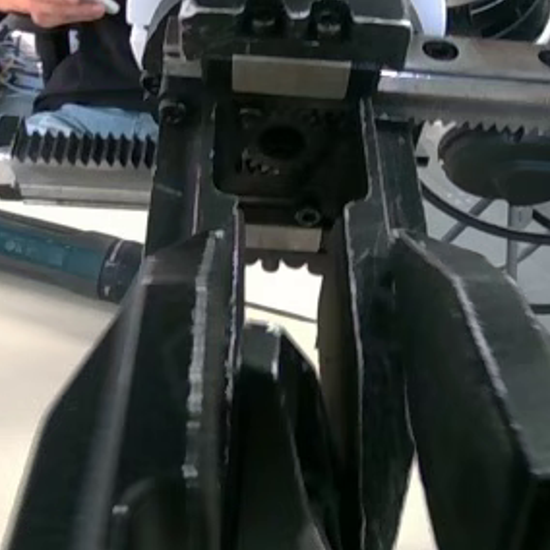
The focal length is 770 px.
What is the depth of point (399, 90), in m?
0.118
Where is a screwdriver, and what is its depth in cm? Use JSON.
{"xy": [95, 266], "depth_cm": 42.8}
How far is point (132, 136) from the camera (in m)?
0.140
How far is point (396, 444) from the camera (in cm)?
8.5
